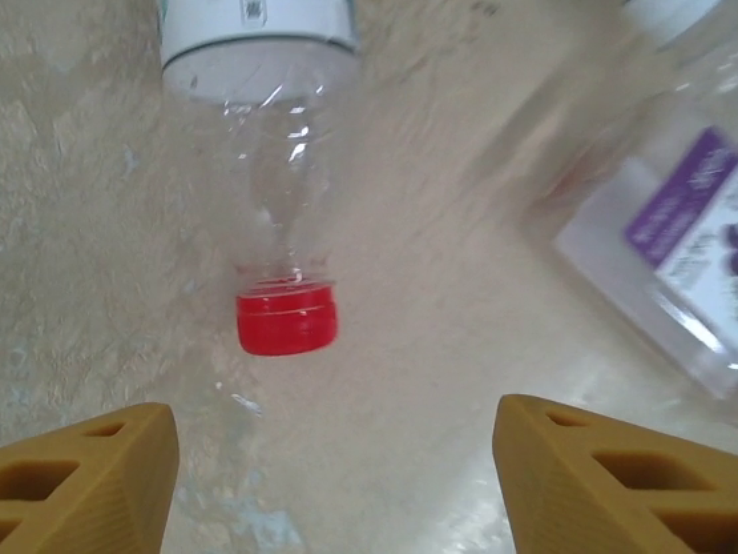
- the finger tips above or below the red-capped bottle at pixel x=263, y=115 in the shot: below
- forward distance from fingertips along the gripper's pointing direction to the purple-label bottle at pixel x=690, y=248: 7.8 centimeters
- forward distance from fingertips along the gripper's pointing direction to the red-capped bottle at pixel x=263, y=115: 8.1 centimeters
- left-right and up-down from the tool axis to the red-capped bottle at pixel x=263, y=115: 2.0 centimeters left, then 3.6 centimeters up
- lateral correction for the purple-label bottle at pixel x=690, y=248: right
